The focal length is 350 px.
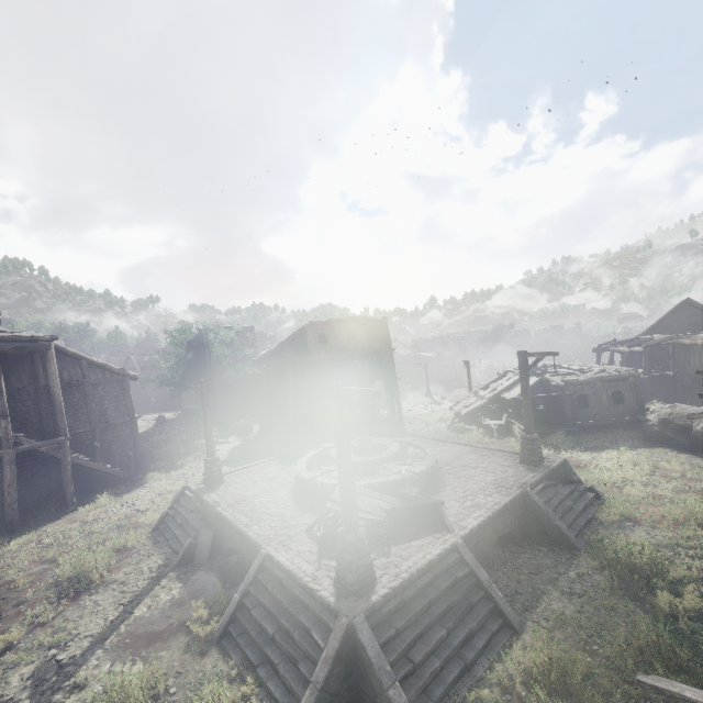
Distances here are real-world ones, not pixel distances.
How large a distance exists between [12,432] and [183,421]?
19536 mm

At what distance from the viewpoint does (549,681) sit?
717 cm

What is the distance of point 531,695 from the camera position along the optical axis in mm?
6582

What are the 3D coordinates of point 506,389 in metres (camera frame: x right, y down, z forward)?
(12.78, 3.11, 28.89)

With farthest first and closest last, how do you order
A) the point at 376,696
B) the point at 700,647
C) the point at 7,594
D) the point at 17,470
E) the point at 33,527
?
1. the point at 17,470
2. the point at 33,527
3. the point at 7,594
4. the point at 700,647
5. the point at 376,696

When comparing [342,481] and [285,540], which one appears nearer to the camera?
[342,481]

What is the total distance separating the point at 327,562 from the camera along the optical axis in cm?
935

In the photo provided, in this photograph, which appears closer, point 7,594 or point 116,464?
point 7,594

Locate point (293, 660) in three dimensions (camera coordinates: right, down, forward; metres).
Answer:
(-1.24, 6.64, 7.54)

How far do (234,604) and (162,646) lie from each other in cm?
195

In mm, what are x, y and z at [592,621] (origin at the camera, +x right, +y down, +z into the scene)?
(5788, 6473, 8438)

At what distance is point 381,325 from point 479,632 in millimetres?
24852

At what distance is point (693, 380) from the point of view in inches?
1088

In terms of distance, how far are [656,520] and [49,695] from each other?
18321 millimetres

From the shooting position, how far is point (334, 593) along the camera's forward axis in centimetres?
800

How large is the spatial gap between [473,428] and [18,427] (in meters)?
28.7

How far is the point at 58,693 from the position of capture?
26.1ft

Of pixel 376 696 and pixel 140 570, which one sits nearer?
pixel 376 696

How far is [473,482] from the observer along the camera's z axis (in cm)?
1355

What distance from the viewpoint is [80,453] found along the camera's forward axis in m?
21.5

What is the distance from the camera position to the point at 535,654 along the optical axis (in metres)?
7.27

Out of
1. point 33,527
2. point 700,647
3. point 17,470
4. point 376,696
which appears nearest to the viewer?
point 376,696

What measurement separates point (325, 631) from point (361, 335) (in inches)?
897
